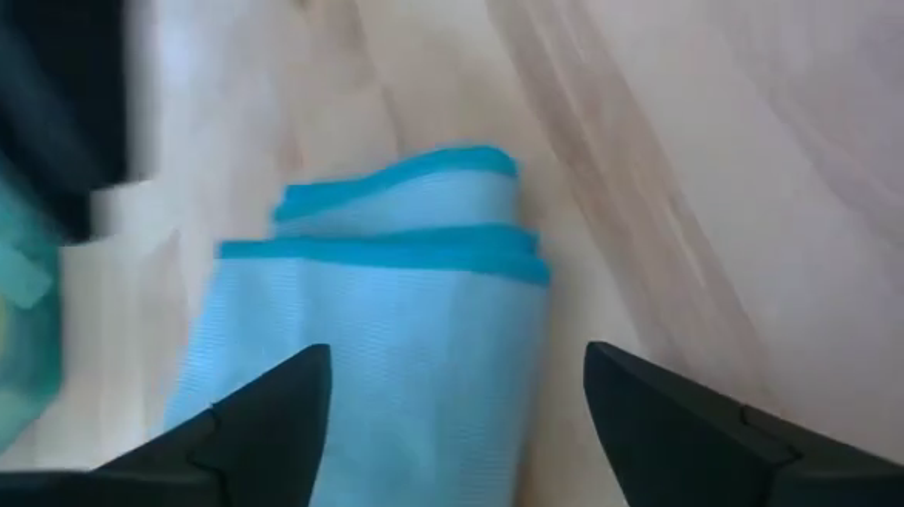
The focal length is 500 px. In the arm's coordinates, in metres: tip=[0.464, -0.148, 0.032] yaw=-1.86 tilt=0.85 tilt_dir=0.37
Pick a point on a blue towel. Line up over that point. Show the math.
Blue towel: pixel (398, 275)
Spot straight below the gripper: (482, 373)
Offset right in the picture ≈ -0.017 m
Offset up in the picture ≈ 0.025 m
Picture right, in the arm's axes = (cos(yaw), sin(yaw)) = (cos(-1.86), sin(-1.86)) = (-0.285, -0.958)
Picture up, in the arm's axes = (-sin(yaw), cos(yaw)) = (0.958, -0.285)
Move = offset right · picture right + offset up · picture up = -0.017 · (-0.285, -0.958) + 0.025 · (0.958, -0.285) = (0.029, 0.009) m
New position = tip + move = (0.464, -0.148) + (0.029, 0.009) = (0.493, -0.139) m
Length of the move = √(0.029² + 0.009²) = 0.030 m
Lined up to begin with (within 0.02 m)? 0.030 ≥ 0.02, so no
